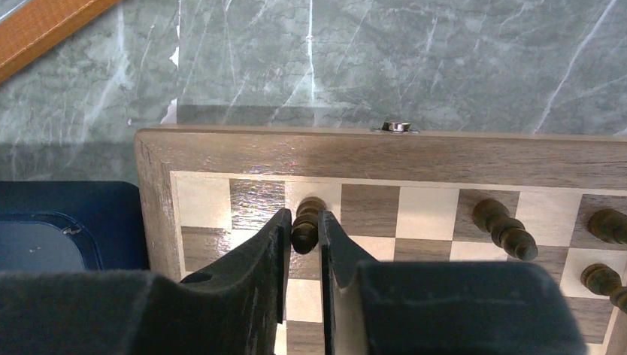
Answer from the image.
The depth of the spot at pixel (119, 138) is 205 millimetres.
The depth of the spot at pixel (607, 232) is 159 millimetres.
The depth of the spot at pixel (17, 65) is 178 millimetres.
